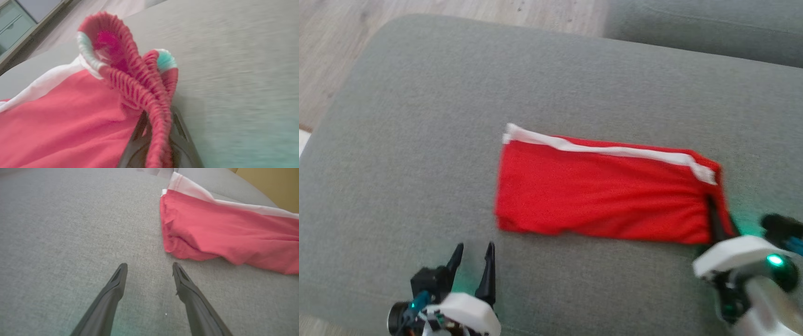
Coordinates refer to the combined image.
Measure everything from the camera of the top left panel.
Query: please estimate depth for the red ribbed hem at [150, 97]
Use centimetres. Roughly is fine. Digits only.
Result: 10
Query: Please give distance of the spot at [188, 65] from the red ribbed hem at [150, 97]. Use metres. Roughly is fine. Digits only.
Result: 0.06
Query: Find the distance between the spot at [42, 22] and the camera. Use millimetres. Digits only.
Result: 2208
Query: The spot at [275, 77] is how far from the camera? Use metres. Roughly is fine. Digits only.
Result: 0.10
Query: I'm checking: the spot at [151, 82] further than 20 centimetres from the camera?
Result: No
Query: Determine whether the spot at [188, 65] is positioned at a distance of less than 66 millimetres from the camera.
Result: No
